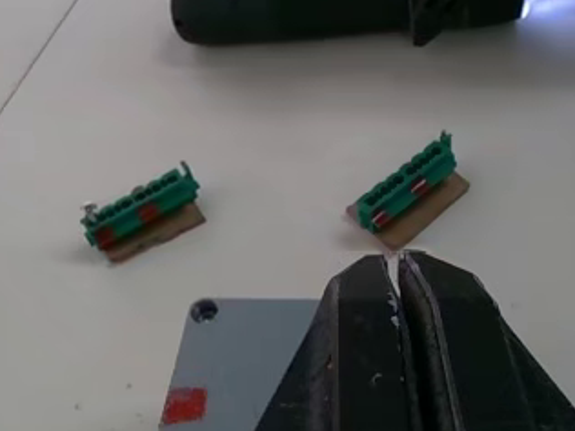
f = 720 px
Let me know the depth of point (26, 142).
approximately 36.9 cm
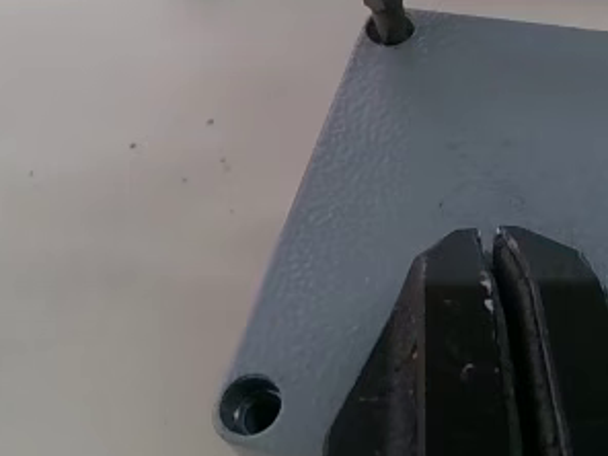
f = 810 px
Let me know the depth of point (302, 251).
approximately 11.3 cm
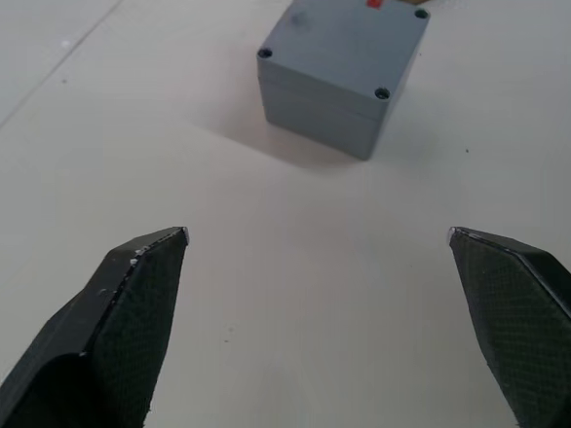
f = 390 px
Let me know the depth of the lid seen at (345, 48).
approximately 20.8 cm
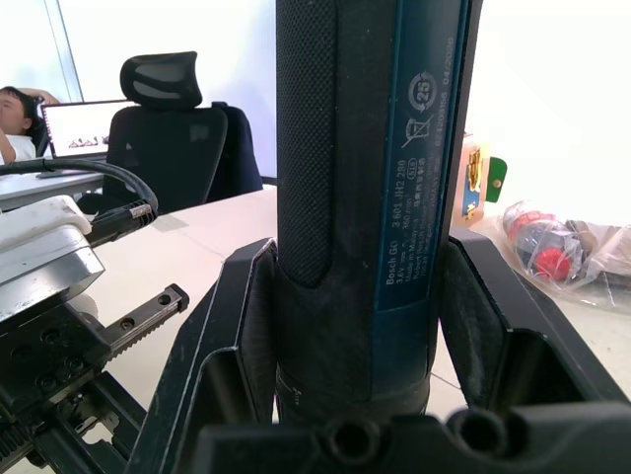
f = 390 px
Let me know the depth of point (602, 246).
approximately 39.2 cm
